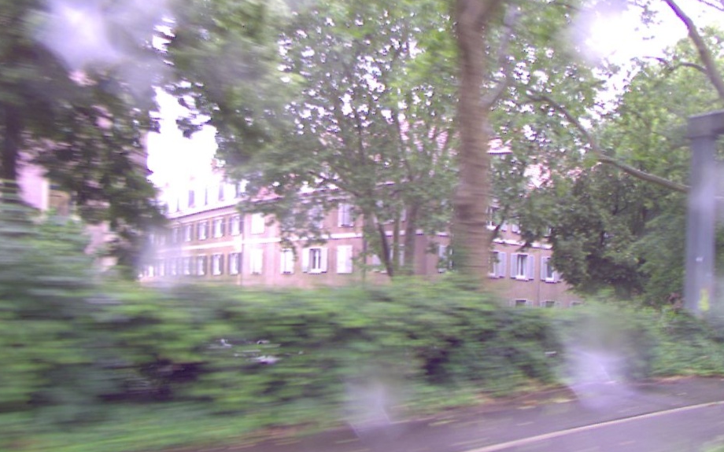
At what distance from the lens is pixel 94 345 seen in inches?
240

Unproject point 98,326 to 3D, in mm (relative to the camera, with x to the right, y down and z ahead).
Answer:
(-2076, 771, 6131)

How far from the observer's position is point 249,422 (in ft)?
22.7

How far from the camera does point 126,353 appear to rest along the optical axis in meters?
6.35

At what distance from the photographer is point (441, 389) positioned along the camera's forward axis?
8853mm

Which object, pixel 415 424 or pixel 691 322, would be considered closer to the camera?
pixel 415 424

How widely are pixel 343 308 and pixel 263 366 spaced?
37.6 inches

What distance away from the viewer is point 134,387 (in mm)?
7283

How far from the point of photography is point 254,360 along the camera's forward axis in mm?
8055

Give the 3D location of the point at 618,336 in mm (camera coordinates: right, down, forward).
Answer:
(3810, 1580, 11489)

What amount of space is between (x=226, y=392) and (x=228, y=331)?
54cm

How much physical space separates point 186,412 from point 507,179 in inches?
1046

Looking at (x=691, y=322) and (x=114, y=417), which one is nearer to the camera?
(x=114, y=417)

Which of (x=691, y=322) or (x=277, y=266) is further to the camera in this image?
(x=277, y=266)

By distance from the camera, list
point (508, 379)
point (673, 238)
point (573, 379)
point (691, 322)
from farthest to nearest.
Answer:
point (673, 238) > point (691, 322) > point (573, 379) > point (508, 379)

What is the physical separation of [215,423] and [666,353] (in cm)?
782

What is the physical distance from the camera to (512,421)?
7.87 metres

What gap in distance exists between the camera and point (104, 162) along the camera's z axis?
2180cm

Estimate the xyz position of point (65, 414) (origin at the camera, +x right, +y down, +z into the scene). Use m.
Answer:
(-2.33, 1.43, 6.05)

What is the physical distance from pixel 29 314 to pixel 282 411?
2435 mm

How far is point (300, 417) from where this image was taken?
727cm

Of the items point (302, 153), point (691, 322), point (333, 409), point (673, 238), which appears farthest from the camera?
point (302, 153)

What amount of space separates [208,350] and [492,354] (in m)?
4.07
